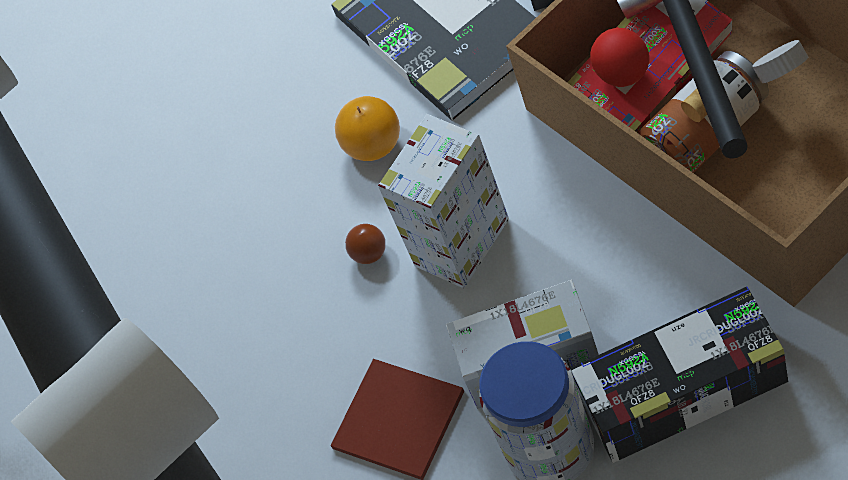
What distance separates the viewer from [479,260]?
6.721ft

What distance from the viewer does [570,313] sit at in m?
1.917

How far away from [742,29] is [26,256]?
3.101 feet

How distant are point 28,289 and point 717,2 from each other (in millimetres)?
974

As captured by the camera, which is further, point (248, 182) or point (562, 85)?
point (248, 182)

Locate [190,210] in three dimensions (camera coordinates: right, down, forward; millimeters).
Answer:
(-258, -33, 2170)

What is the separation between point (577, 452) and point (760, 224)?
0.278 m

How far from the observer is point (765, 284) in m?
1.965

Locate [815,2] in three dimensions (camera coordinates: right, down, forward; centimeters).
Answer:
(40.4, -24.5, 203.0)

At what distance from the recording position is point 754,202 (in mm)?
2016

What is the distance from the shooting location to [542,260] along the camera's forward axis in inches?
80.32

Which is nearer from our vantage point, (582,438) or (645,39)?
(582,438)

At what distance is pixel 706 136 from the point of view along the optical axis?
2004mm

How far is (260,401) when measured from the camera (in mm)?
2030

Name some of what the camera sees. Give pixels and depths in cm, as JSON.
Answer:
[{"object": "tile", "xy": [397, 419], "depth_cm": 197.4}, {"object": "book", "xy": [440, 43], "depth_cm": 218.1}]

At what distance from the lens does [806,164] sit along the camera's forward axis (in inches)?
79.72

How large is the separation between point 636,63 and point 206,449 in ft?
1.941

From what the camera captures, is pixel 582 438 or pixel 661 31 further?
pixel 661 31
